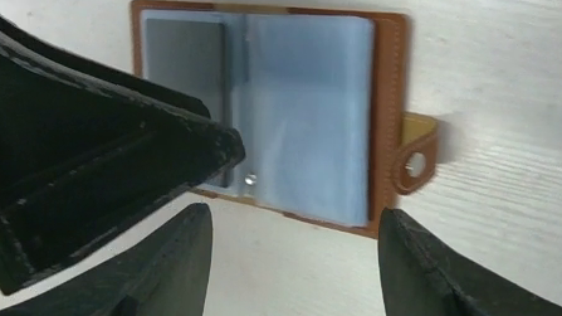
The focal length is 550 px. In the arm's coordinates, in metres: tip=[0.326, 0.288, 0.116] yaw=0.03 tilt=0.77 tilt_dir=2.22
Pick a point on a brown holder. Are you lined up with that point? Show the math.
Brown holder: pixel (402, 130)
Where the gripper would land if lowered straight down: (409, 138)
Error right in the picture ≈ -0.006 m
Error up in the picture ≈ 0.001 m
Picture right, in the arm's axes = (cos(yaw), sin(yaw)) = (cos(0.03), sin(0.03)) = (1.000, 0.030)
Picture up, in the arm's axes = (-sin(yaw), cos(yaw)) = (-0.030, 1.000)
Move = error right * picture right + error up * picture up = -0.006 * (1.000, 0.030) + 0.001 * (-0.030, 1.000) = (-0.006, 0.001) m
Goal = tip + move = (0.326, 0.288) + (-0.006, 0.001) = (0.320, 0.289) m
Distance to move = sqrt((-0.006)^2 + 0.001^2) = 0.006 m
Lined up (within 0.02 m)? 0.006 < 0.02, so yes
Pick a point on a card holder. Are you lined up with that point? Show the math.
Card holder: pixel (291, 71)
Where the gripper would land if lowered straight down: (409, 138)
Error right in the picture ≈ -0.059 m
Error up in the picture ≈ 0.025 m
Picture right, in the arm's axes = (cos(yaw), sin(yaw)) = (cos(0.03), sin(0.03)) = (1.000, 0.030)
Picture up, in the arm's axes = (-sin(yaw), cos(yaw)) = (-0.030, 1.000)
Move = error right * picture right + error up * picture up = -0.059 * (1.000, 0.030) + 0.025 * (-0.030, 1.000) = (-0.060, 0.023) m
Goal = tip + move = (0.326, 0.288) + (-0.060, 0.023) = (0.266, 0.311) m
Distance to move = sqrt((-0.060)^2 + 0.023^2) = 0.064 m
Lined up (within 0.02 m)? 0.064 >= 0.02, so no
